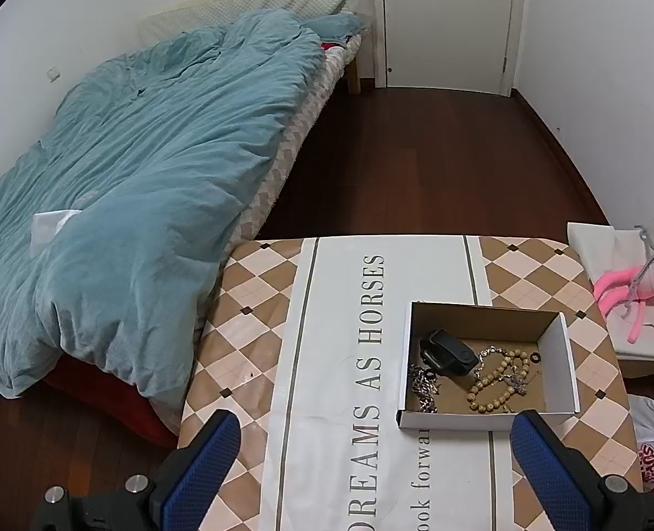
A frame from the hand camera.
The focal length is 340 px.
Question: Need depth of pixel [319, 54] from the camera. Report lengths in cm. Number only.
Answer: 104.2

Question: From the camera, how far is pixel [617, 349]? Report lengths in cm. Number only.
Answer: 53.5

Question: distance from camera to pixel [285, 177]? Report lengths in cm. Number only.
Answer: 75.2

Question: depth from camera for pixel [437, 151]
Report lengths in cm. Number only.
Answer: 145.9

Question: In this picture, how far from the camera is pixel [645, 386]? Report lengths in cm. Number only.
Answer: 58.0

